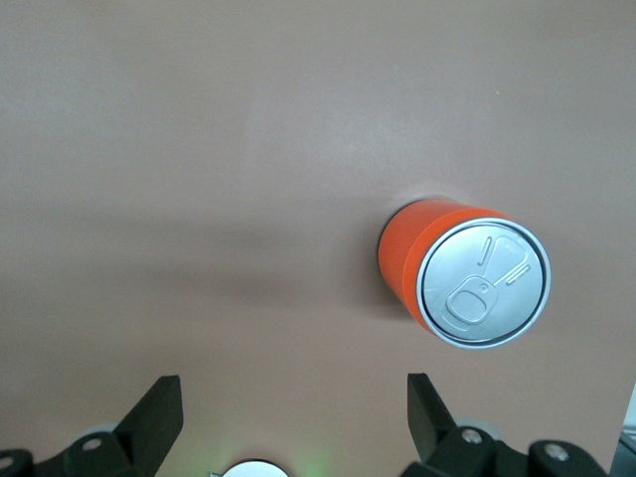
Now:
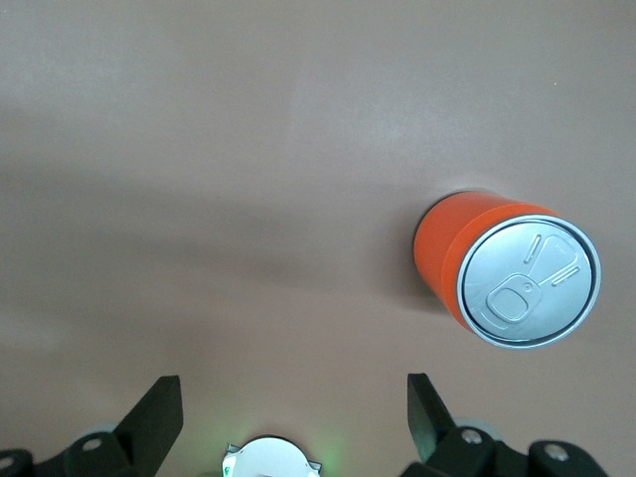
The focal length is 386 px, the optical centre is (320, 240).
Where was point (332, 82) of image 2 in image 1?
[286, 103]
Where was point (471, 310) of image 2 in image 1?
[433, 315]
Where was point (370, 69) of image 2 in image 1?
[321, 88]
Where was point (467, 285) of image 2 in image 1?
[426, 291]
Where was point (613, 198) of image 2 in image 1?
[562, 196]
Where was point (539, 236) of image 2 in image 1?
[489, 237]
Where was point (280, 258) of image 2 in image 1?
[248, 278]
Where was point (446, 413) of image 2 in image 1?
on the gripper
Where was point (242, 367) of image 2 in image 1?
[218, 391]
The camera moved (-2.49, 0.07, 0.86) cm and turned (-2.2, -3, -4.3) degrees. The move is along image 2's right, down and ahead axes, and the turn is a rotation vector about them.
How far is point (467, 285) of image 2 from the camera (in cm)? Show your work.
Same point in image 1: (426, 291)
Lens distortion: small
With the camera's turn undone = (426, 291) rotated by (2.2, 3, 4.3) degrees = (444, 285)
Disparity in x = 444 - 467 = -23 px
Pixels from centre = 444 - 320 = 124 px
Depth = (focal length * move right - pixels from centre * move ahead) / disparity = (386 * (-2.49) - 124 * 0.86) / (-23) = (-961.14 - 106.64) / (-23) = -1067.78 / (-23) = 46.4 cm
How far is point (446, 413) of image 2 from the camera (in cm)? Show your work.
Same point in image 1: it moves with the camera, so can't triangulate
Depth by eye ≈ 12.0 cm
